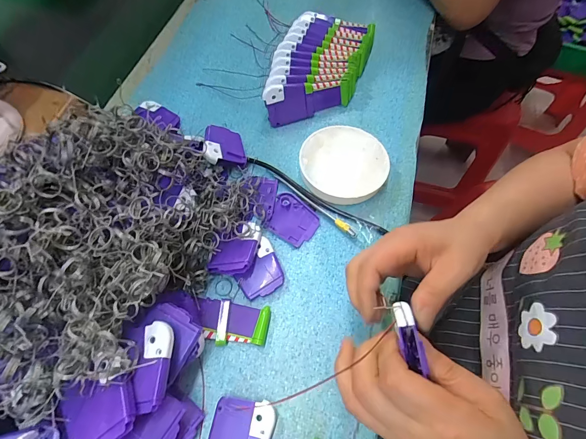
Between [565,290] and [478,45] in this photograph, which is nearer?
[565,290]

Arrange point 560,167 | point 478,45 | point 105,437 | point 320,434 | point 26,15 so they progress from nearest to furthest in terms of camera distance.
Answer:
point 105,437
point 320,434
point 560,167
point 478,45
point 26,15

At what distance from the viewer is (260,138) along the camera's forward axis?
43.8 centimetres

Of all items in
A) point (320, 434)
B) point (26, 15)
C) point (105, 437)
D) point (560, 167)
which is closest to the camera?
point (105, 437)

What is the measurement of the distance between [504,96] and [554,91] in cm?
74.9

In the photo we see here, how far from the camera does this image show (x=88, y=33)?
91.1 cm

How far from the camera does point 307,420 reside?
11.38 inches

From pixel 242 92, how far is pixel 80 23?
0.75m

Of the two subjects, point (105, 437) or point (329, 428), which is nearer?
point (105, 437)

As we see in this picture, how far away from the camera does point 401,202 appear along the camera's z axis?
1.287ft

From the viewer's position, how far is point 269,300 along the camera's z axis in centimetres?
33.8

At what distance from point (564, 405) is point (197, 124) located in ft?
1.52

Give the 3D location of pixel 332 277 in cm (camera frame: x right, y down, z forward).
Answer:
(4.3, 6.4, 35.0)

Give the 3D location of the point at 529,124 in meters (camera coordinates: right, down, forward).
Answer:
(1.018, -0.408, 1.379)

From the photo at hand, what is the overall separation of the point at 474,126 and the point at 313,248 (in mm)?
688

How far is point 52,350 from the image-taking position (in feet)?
0.73

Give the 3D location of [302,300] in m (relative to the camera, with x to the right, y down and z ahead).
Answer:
(0.010, 0.086, 0.339)

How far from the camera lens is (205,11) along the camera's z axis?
564 millimetres

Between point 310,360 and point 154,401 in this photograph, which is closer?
point 154,401

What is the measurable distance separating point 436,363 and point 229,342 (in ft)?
0.63

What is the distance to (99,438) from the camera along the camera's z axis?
0.22 meters

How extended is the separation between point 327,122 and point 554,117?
1374 millimetres

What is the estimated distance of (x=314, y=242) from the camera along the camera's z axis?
1.199ft
